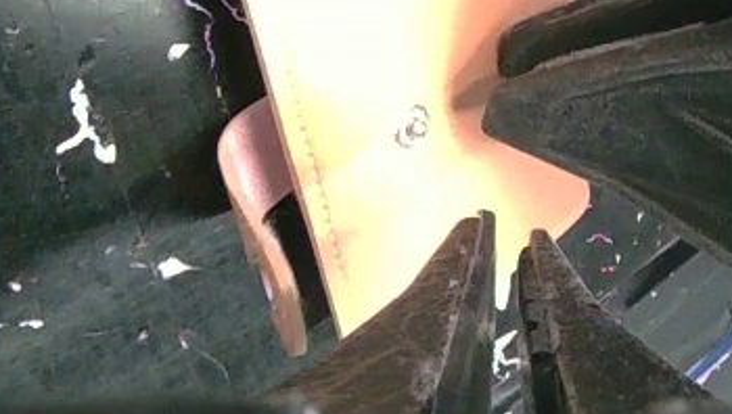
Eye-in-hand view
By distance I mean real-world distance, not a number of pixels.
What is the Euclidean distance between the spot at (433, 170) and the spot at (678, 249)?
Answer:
I'd say 15.0cm.
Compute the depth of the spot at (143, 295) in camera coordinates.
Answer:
Somewhere near 18.0cm.
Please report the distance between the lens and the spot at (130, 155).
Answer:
Roughly 16.5cm from the viewpoint.
